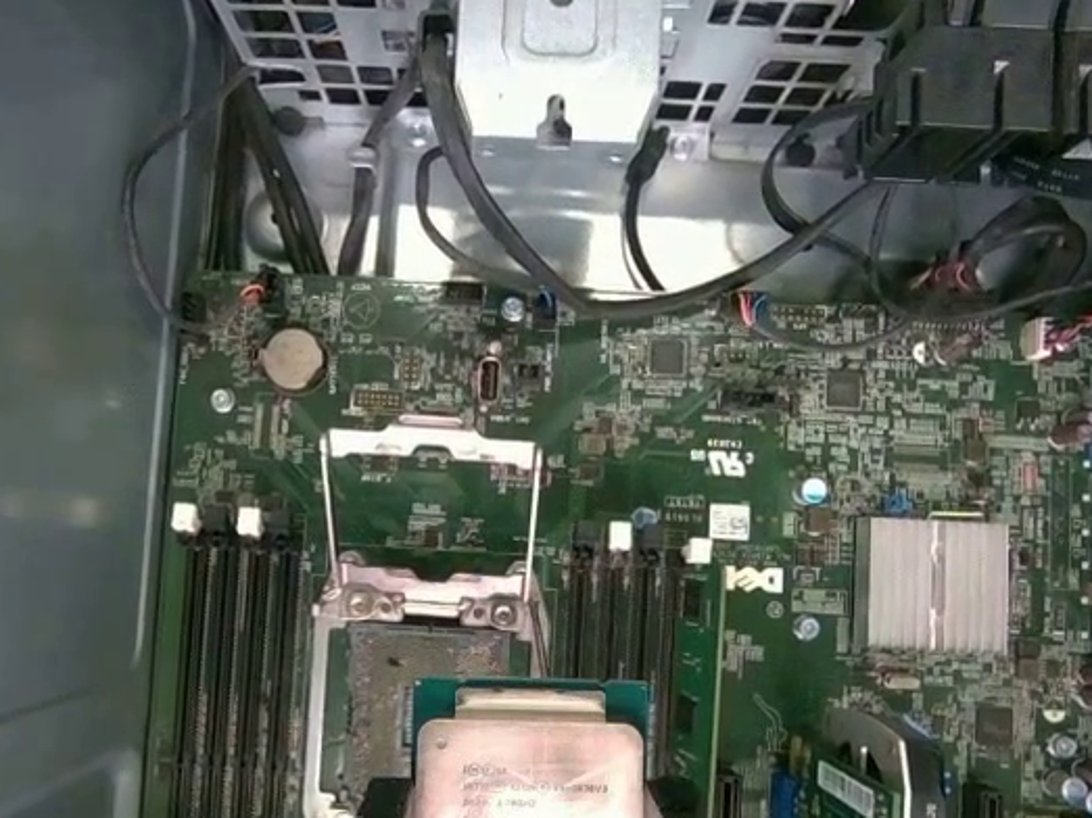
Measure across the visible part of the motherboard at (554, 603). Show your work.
True size ≈ 30.0 cm
Endpoints: (162, 574), (1088, 643)
Size in the image = √((1088 − 162)² + (643 − 574)²) = 929 px
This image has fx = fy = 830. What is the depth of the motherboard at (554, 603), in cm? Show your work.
Depth = focal length × true size / size in the image = 830 × 30.0 / 929 = 26.8 cm
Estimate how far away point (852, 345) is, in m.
0.267
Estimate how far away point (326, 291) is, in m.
0.277
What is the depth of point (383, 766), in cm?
26.2
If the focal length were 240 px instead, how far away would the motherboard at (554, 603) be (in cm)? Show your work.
Depth = focal length × true size / size in the image = 240 × 30.0 / 929 = 7.8 cm
